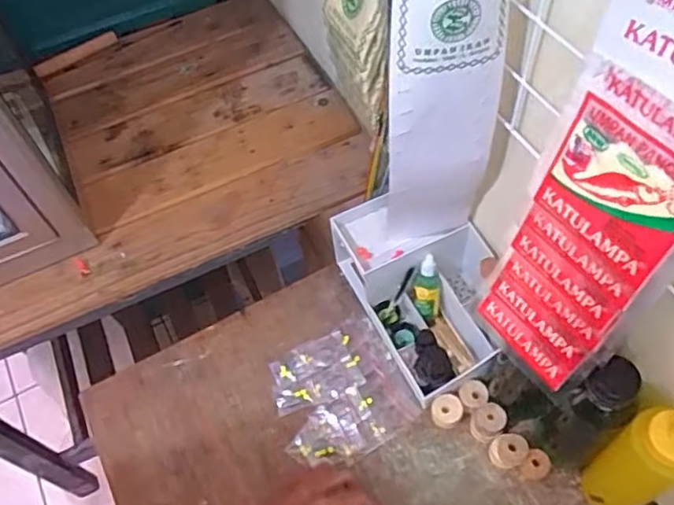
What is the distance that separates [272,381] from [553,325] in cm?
34.9

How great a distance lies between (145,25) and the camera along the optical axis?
980 millimetres

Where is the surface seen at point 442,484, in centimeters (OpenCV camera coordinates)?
(11.2, 24.9, 66.8)

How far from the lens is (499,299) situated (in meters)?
0.564

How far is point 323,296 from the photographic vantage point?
2.590ft

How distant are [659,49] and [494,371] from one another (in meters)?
0.425

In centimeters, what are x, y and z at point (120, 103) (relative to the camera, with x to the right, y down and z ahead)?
(-31.4, -21.6, 90.5)

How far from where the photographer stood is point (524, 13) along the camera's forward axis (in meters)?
0.470

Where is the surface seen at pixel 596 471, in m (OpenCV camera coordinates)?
(0.254, 0.215, 0.611)

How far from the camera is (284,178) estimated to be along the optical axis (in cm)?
81.1

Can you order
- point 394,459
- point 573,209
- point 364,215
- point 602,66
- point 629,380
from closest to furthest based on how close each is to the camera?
point 602,66 → point 573,209 → point 629,380 → point 394,459 → point 364,215

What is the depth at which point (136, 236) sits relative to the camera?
2.518 ft

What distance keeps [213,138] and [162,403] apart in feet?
1.165

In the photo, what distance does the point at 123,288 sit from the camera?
74.1 centimetres

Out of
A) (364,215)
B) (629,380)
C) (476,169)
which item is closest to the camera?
(629,380)

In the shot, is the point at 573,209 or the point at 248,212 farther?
the point at 248,212

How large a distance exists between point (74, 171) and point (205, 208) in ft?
0.667

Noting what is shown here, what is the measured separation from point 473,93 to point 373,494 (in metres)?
0.424

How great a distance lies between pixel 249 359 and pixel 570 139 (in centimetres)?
47.2

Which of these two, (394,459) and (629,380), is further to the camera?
(394,459)

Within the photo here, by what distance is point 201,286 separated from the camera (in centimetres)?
155.3

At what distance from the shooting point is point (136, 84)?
91.8 cm

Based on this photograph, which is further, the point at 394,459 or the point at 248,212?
the point at 248,212
